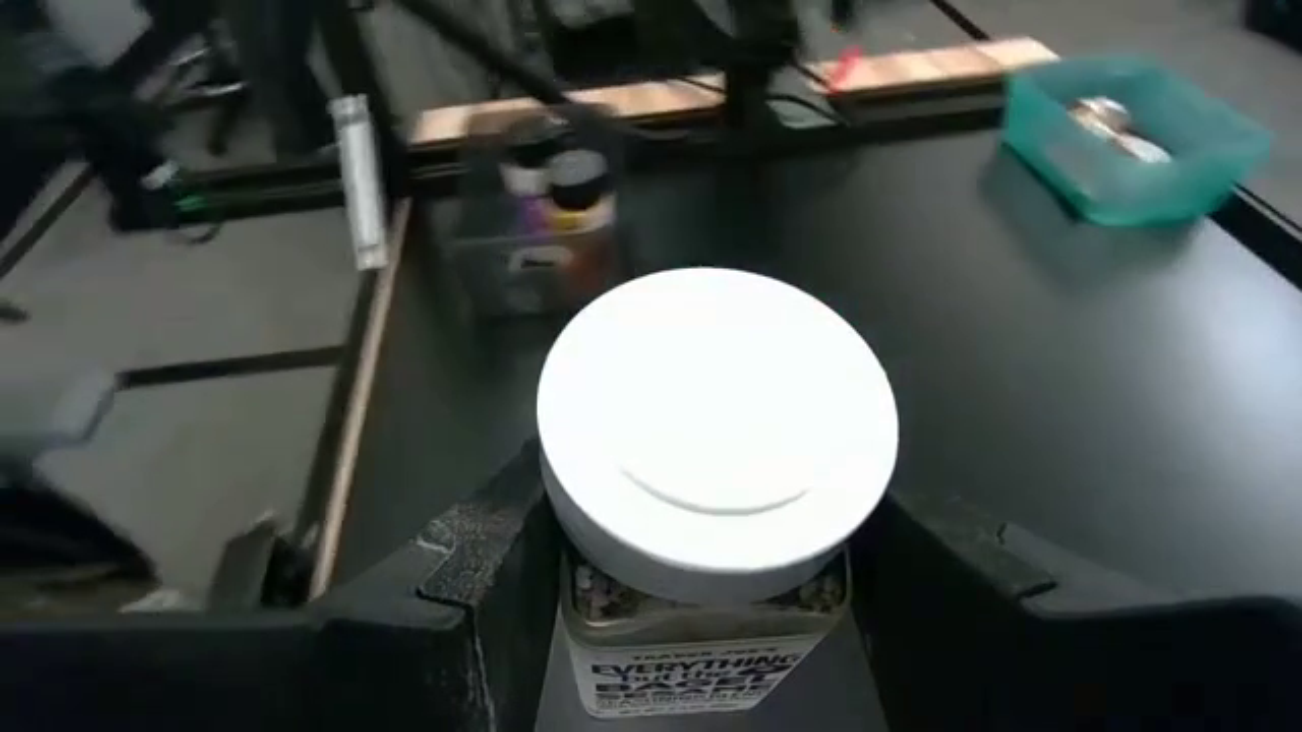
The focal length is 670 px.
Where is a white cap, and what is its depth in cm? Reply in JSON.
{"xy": [721, 430], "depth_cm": 7.9}
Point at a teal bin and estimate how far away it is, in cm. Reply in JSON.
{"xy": [1128, 192], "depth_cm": 52.5}
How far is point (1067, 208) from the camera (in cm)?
57.3
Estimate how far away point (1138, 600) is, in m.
0.06
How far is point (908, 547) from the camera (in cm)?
8.0
